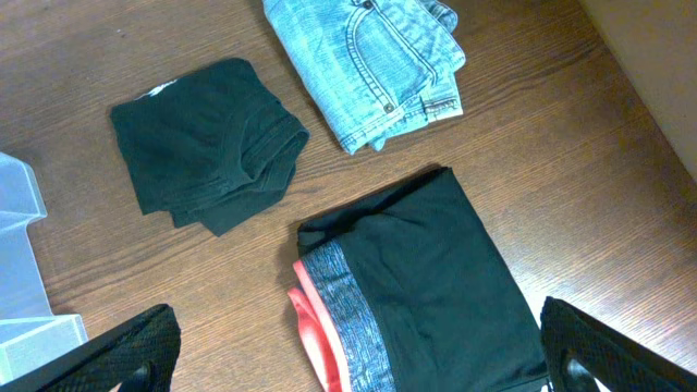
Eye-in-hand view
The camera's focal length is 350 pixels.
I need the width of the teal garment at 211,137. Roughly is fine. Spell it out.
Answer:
sixteen centimetres
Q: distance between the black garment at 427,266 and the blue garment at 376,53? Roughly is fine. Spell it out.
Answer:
twenty-one centimetres
